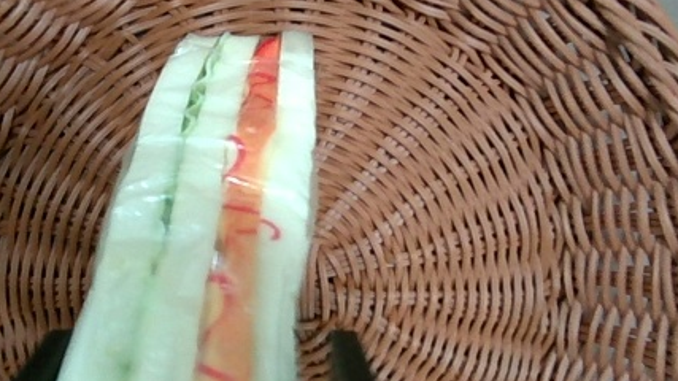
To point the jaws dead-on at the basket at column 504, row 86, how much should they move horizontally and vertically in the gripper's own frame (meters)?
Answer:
Right 0.106 meters; up 0.067 meters
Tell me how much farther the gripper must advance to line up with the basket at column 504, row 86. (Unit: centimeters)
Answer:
7.7 centimeters
